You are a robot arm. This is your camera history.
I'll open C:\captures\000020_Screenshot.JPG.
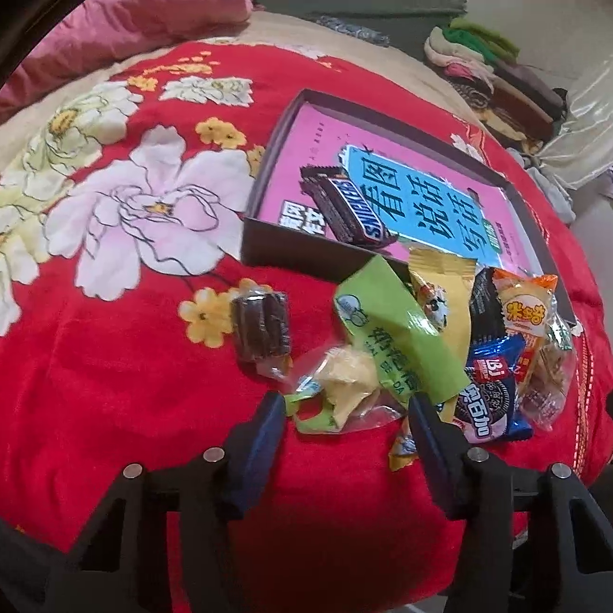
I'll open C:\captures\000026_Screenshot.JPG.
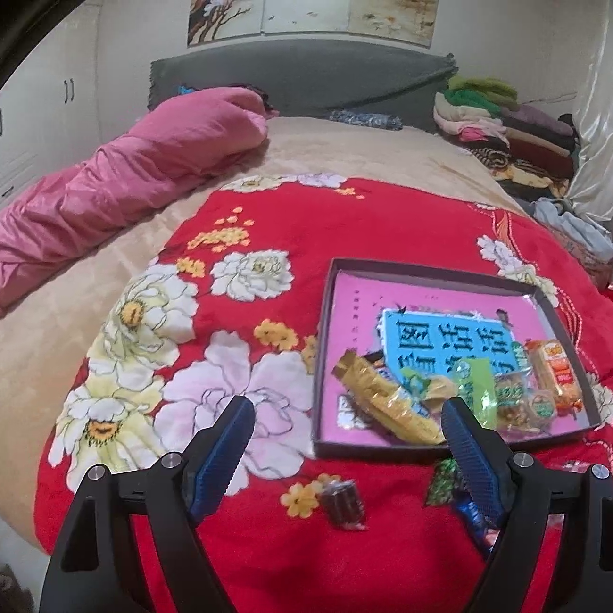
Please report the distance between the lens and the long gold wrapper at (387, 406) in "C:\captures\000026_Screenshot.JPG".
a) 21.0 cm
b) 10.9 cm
a

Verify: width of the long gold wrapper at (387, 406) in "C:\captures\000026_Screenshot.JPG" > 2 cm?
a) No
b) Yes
b

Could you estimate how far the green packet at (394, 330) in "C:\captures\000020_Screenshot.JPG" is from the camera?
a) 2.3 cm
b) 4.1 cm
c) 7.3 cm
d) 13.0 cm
d

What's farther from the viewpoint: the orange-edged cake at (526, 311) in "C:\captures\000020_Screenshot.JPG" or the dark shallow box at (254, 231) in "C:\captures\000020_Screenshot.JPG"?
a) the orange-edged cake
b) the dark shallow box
a

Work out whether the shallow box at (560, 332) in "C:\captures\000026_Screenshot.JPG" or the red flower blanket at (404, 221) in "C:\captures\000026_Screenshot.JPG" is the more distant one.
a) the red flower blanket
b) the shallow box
a

